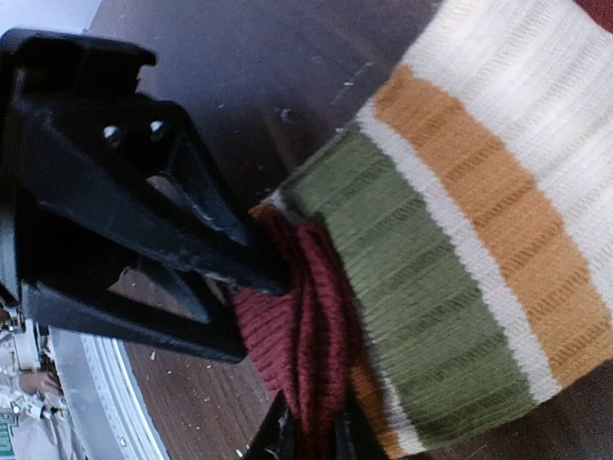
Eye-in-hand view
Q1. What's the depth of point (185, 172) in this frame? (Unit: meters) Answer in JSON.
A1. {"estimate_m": 0.105}

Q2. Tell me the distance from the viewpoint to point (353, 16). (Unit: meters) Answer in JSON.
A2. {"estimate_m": 0.093}

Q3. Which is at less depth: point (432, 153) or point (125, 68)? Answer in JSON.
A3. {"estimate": "point (432, 153)"}

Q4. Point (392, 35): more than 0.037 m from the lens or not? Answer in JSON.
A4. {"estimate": true}

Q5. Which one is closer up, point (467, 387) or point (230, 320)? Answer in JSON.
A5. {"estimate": "point (467, 387)"}

